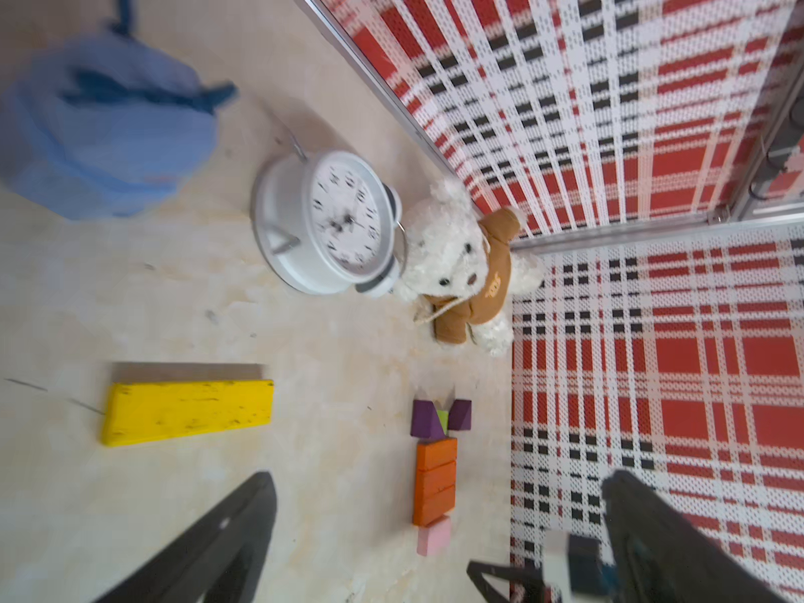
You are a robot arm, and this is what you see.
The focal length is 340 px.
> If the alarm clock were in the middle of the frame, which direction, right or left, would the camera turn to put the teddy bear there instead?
right
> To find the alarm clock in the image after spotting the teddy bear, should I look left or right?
left
